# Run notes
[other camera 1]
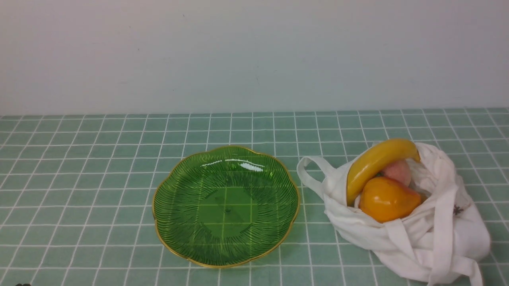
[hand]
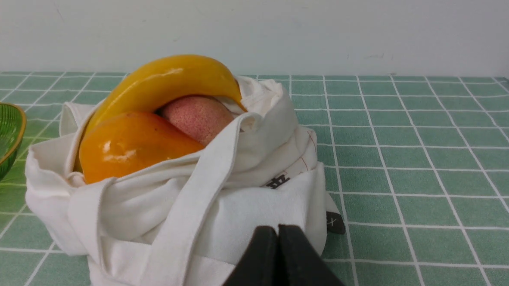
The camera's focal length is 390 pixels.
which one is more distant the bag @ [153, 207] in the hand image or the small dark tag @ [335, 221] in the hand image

The small dark tag.

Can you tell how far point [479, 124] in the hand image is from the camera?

Approx. 18.2 inches.

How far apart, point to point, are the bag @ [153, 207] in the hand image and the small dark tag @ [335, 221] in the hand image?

Approx. 5.9 inches.

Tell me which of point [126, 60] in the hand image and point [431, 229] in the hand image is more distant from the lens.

Point [126, 60] in the hand image.

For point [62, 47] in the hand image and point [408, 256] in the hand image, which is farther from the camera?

Point [62, 47] in the hand image.

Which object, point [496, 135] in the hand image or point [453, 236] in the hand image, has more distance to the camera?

Point [496, 135] in the hand image.

